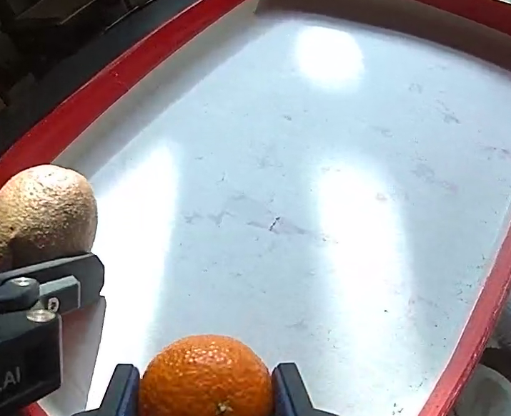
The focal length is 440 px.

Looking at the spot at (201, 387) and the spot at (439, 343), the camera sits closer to the spot at (201, 387).
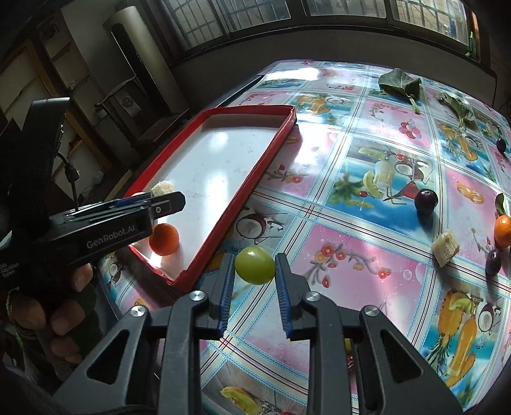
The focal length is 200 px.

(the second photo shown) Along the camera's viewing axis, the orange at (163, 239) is 0.193 meters out.
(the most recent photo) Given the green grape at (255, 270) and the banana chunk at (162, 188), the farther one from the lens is the banana chunk.
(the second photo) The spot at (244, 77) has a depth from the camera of 1.331 meters.
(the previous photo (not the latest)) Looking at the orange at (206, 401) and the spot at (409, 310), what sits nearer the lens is the orange at (206, 401).
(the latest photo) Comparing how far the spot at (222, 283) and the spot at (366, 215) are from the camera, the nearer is the spot at (222, 283).
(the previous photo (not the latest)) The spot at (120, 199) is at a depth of 0.192 meters.
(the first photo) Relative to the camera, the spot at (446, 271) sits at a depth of 0.146 meters.
